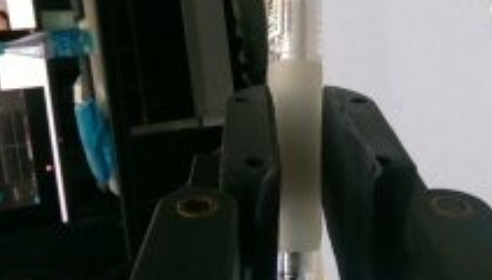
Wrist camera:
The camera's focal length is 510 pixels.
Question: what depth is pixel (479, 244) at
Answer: 6.5 cm

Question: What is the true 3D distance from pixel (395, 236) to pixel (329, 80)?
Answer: 34.9 cm

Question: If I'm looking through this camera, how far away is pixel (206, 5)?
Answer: 172.0 cm

